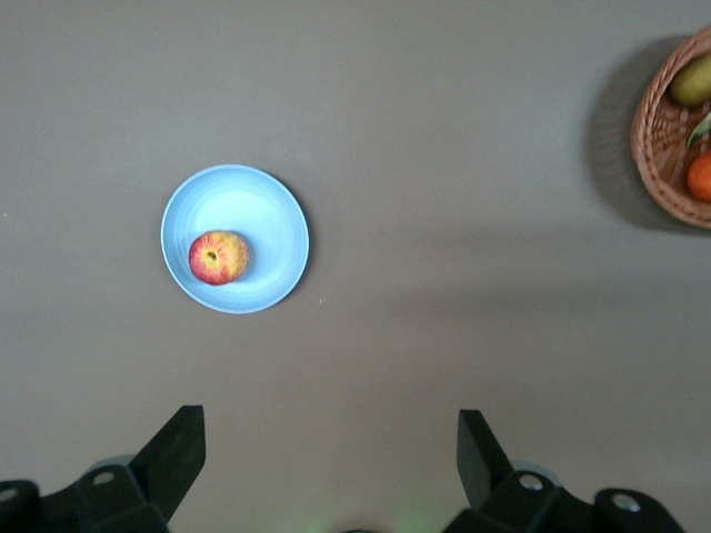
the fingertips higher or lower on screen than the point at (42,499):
higher
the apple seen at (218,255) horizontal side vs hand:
left
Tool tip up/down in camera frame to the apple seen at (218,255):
up
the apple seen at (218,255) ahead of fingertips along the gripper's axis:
38cm
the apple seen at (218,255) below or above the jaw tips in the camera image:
above
